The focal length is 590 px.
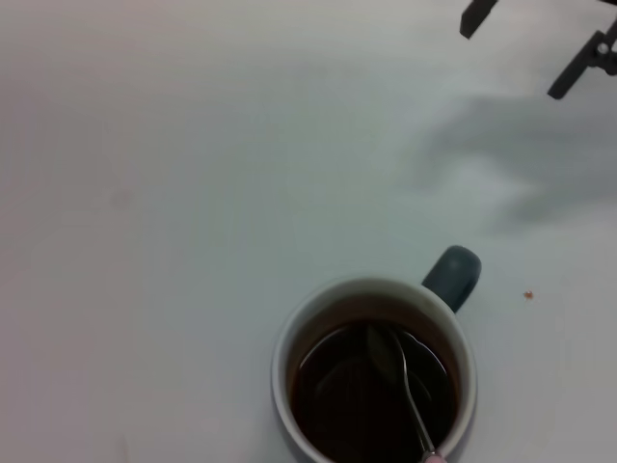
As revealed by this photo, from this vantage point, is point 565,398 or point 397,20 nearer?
point 565,398

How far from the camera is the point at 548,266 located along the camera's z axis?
12.72 inches

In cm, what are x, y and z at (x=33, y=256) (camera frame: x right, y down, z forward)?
(-16.5, 1.4, 36.3)

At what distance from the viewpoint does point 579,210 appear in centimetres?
33.4

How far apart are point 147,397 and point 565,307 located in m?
0.229

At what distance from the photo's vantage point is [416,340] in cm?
28.4

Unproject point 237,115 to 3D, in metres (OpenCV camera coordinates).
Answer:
(-0.042, -0.078, 0.387)

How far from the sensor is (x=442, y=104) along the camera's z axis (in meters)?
0.372

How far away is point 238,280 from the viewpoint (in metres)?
0.342

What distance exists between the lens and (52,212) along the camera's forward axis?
1.227 feet

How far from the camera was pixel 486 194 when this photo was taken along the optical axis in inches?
13.55

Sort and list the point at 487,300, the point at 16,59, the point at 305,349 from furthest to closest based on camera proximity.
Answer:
the point at 16,59, the point at 487,300, the point at 305,349

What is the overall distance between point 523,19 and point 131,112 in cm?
26.6

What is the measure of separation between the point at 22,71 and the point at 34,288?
167mm

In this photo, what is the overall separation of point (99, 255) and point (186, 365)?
90 millimetres

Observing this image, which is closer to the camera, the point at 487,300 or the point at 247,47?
the point at 487,300

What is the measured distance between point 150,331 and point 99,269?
53mm

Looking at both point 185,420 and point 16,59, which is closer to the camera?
point 185,420

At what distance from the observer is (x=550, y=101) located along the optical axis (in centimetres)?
36.4

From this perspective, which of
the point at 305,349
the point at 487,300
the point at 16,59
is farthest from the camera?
the point at 16,59

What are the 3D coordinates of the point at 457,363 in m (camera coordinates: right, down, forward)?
(0.063, 0.052, 0.238)

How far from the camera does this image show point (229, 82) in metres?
0.398
